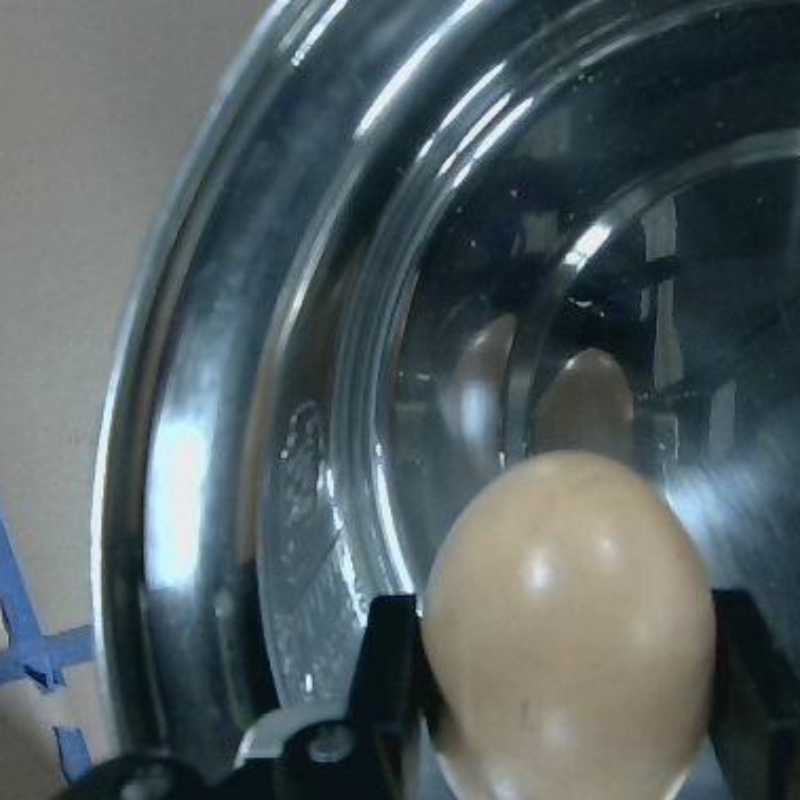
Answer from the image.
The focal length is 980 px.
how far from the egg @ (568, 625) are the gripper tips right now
Around 1.3 in, I'd say.

